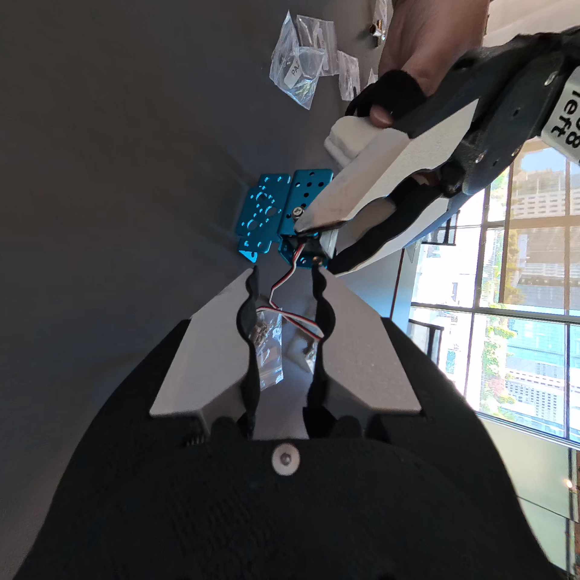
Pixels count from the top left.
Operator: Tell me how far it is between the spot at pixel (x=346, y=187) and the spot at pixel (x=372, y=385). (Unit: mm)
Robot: ~90 mm.
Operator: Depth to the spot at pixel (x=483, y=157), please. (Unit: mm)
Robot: ~144 mm.
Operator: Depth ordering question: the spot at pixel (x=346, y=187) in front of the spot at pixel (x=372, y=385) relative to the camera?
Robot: No.
